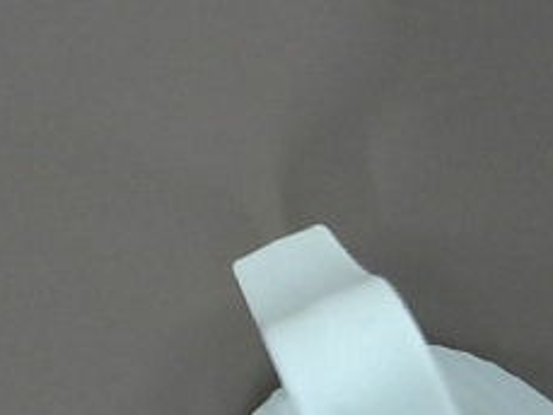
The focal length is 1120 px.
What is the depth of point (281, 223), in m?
0.224
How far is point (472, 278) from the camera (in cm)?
22.6
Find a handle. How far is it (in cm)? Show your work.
Position in the image: (353, 360)
Edge pixels: (295, 406), (429, 345)
Span in pixels = √((429 - 295)² + (406 - 345)²) = 147 px
Real span ≈ 1.9 cm
Distance = focal length · real span / span in pixels = 1120 · 1.9 / 147 = 14.5 cm
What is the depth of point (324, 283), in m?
0.186
